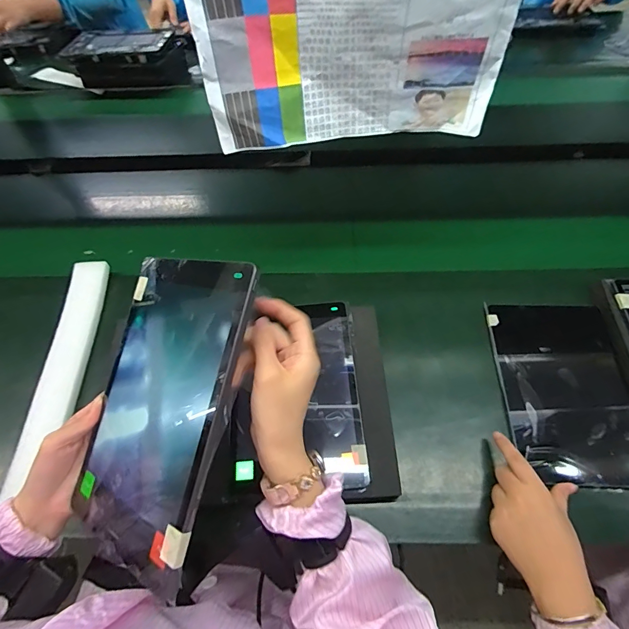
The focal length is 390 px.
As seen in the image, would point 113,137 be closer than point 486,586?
Yes

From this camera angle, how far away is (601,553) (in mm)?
606

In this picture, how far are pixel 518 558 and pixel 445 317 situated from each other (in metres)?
0.332

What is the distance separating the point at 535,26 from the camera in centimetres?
121.5

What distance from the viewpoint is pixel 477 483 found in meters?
0.507

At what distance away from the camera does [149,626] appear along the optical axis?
302 millimetres

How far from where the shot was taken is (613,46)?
1140 mm

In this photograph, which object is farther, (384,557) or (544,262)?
(544,262)

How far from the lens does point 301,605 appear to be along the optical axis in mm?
324

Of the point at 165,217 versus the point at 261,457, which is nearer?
the point at 261,457

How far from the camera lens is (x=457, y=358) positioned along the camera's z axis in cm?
59.0

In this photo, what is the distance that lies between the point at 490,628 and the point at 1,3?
2.201m

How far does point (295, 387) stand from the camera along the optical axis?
1.062 feet

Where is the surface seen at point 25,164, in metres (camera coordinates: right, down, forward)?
(-0.618, -0.320, 0.838)

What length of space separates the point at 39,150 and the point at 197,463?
3.187ft

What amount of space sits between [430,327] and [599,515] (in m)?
0.315

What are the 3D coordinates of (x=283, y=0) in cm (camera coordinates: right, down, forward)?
(-2.8, -28.6, 35.7)

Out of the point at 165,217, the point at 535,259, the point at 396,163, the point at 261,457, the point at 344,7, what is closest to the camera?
the point at 261,457

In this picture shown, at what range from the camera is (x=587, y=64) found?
1.049 meters

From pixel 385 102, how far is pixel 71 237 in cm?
60.9

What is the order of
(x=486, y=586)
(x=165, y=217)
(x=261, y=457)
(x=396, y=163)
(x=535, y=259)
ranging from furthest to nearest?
(x=486, y=586), (x=396, y=163), (x=165, y=217), (x=535, y=259), (x=261, y=457)

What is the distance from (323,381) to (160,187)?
583 millimetres

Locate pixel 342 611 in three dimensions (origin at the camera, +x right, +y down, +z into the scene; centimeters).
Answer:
(2.2, 23.2, 30.6)
